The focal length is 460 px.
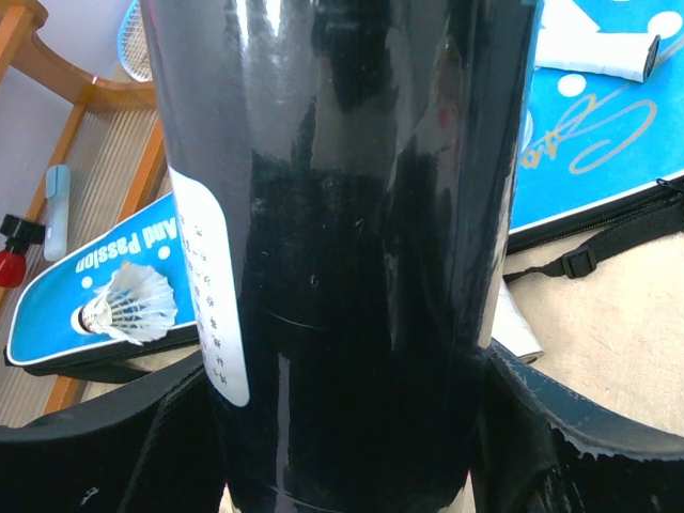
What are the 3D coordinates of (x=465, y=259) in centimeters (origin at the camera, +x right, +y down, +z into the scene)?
(2.0, 0.0, 7.4)

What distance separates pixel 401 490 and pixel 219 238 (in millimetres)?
61

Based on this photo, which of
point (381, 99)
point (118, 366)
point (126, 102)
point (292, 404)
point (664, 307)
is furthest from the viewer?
point (126, 102)

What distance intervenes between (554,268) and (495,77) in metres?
0.259

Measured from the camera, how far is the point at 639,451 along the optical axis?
0.191 ft

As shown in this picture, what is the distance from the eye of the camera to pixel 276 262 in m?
0.071

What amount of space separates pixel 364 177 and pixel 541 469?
0.212 feet

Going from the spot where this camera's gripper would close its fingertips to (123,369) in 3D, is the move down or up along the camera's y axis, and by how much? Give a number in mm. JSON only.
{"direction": "down", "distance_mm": 75}

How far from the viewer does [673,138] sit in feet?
0.888

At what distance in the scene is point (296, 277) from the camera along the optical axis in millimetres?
71

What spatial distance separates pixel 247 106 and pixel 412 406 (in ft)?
0.187

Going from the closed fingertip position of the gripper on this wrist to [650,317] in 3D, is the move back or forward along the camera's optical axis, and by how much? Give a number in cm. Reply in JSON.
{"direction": "forward", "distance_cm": 11.3}

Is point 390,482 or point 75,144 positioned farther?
point 75,144

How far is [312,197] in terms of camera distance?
2.58 inches

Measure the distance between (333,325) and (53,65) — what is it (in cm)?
60.0

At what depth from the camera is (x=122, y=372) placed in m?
0.431

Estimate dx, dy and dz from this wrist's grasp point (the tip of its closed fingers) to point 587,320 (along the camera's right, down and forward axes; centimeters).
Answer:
(14.9, 1.4, 12.9)

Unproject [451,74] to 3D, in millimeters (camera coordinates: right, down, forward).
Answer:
(15, -25, 61)

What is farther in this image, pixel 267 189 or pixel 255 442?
pixel 255 442

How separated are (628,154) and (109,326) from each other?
1.300 ft

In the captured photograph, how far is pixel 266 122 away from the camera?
0.063 m

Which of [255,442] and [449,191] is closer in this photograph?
[449,191]

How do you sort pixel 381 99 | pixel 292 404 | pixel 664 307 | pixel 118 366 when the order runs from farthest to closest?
pixel 118 366, pixel 664 307, pixel 292 404, pixel 381 99

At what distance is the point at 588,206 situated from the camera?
0.281m

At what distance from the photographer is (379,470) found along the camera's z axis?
87 mm

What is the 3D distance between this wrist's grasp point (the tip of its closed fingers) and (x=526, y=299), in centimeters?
19.0

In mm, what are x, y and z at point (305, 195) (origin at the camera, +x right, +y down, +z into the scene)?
(-5, -9, 66)
